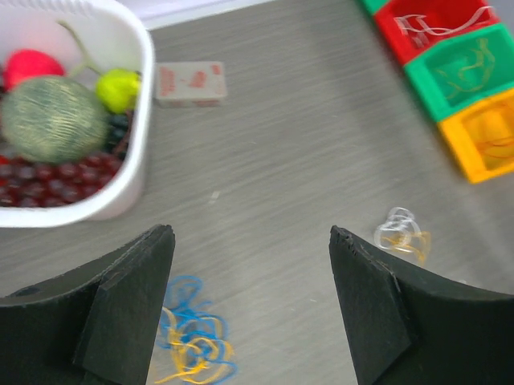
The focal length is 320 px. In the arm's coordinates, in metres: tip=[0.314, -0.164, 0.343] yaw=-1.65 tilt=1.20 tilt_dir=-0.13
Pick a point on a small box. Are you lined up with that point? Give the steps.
Small box: at (188, 83)
Spot straight below the gripper: (223, 276)
Gap right in the picture ≈ -0.066 m
Gap up in the picture ≈ 0.295 m
Picture right, in the arm's axes = (cos(yaw), sin(yaw)) = (cos(-1.65), sin(-1.65)) = (-0.079, -0.997)
Picture up, in the arm's axes = (-sin(yaw), cos(yaw)) = (0.997, -0.079)
Move = gap right · picture right + gap up · picture up = -0.066 · (-0.079, -0.997) + 0.295 · (0.997, -0.079) = (0.299, 0.042) m
Goal = tip + move = (0.314, -0.164) + (0.299, 0.042) = (0.613, -0.122) m
Distance to move = √(0.299² + 0.042²) = 0.302 m
Lined up (within 0.02 m)? 0.302 ≥ 0.02, so no
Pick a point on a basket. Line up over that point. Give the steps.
Basket: at (116, 39)
Spot straight below the gripper: (223, 276)
Gap right in the picture ≈ -0.154 m
Gap up in the picture ≈ 0.297 m
Picture right, in the arm's axes = (cos(yaw), sin(yaw)) = (cos(-1.65), sin(-1.65)) = (-0.079, -0.997)
Picture up, in the arm's axes = (-sin(yaw), cos(yaw)) = (0.997, -0.079)
Move = gap right · picture right + gap up · picture up = -0.154 · (-0.079, -0.997) + 0.297 · (0.997, -0.079) = (0.308, 0.130) m
Goal = tip + move = (0.314, -0.164) + (0.308, 0.130) = (0.622, -0.034) m
Distance to move = √(0.308² + 0.130²) = 0.334 m
Lined up before moving (within 0.02 m)? 0.334 ≥ 0.02, so no
